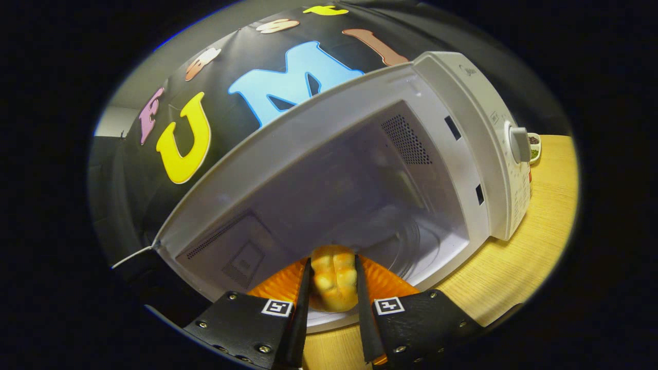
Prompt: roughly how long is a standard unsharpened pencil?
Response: A standard unsharpened pencil is about 19 cm long.

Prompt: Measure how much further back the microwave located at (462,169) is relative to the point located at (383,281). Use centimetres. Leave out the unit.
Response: 2.4

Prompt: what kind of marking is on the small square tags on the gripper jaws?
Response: black and white fiducial pattern

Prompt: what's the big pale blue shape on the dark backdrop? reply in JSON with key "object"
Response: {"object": "letter M"}

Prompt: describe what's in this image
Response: A wrist-camera view of a two-jaw gripper holding a yellowish-brown, bread-like item in front of an open appliance on a wooden surface, with colourful letters on a dark backdrop behind.

